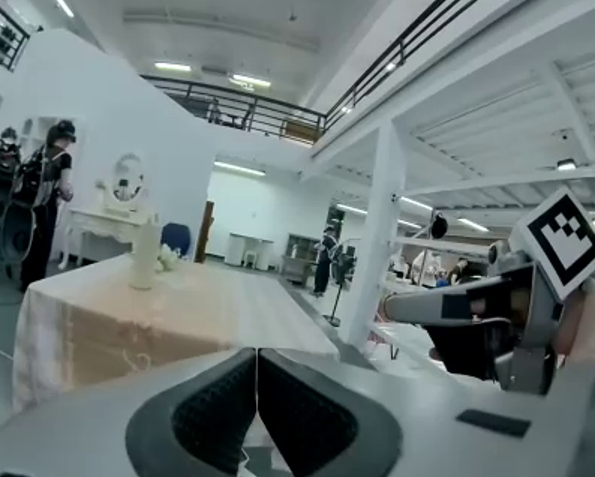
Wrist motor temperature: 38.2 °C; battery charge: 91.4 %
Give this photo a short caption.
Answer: Gripper view of a large indoor workspace
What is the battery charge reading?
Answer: The battery charge is 91.4 %.
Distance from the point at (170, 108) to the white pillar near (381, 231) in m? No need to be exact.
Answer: 2.9 m
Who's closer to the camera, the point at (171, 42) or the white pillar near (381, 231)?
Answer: the white pillar near (381, 231)
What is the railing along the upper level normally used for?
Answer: Keeping people from falling
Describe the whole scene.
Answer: A closed two-jaw gripper points toward a table covered with a pale cloth in a big, white-walled room. People stand to the left and further back, and a white dressing table with a mirror is against the left wall. A railed upper level runs above, and a black and white square marker is on the right.
